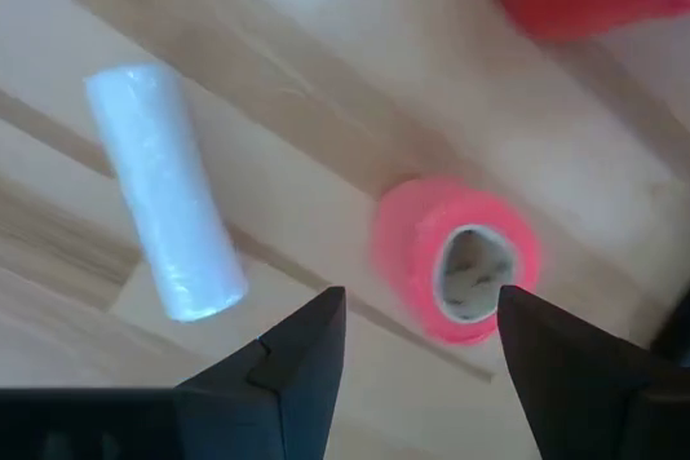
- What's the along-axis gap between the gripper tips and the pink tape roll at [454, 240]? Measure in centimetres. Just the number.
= 2.1
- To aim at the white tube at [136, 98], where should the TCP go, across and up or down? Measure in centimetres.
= left 8.4, then up 4.9
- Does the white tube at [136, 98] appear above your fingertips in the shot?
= yes
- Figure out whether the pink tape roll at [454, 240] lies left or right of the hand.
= right
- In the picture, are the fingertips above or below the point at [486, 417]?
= above
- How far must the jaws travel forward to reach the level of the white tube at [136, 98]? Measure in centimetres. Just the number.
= 3.4
